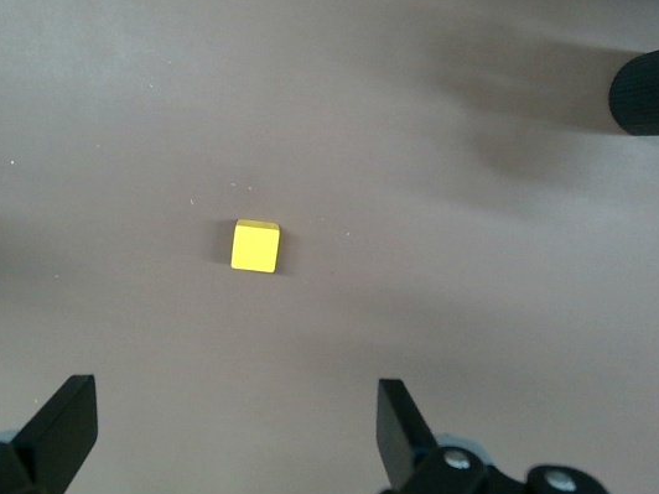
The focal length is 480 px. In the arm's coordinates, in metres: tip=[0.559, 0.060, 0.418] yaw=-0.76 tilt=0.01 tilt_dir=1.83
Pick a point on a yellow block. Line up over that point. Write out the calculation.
Yellow block: at (254, 250)
Going straight down, the gripper lands at: (262, 233)
Error right in the image ≈ -0.010 m
Error up in the image ≈ -0.020 m
Image right, in the arm's axes = (cos(yaw), sin(yaw)) = (cos(-0.76), sin(-0.76)) = (0.725, -0.689)
Image up, in the arm's axes = (-sin(yaw), cos(yaw)) = (0.689, 0.725)
Move = error right × image right + error up × image up = -0.010 × (0.725, -0.689) + (-0.020) × (0.689, 0.725) = (-0.021, -0.008) m
Target = tip + move = (0.559, 0.060) + (-0.021, -0.008) = (0.538, 0.052) m
Length of the move = √((-0.021)² + (-0.008)²) = 0.022 m
Already lined up (within 0.02 m)? 0.022 ≥ 0.02, so no
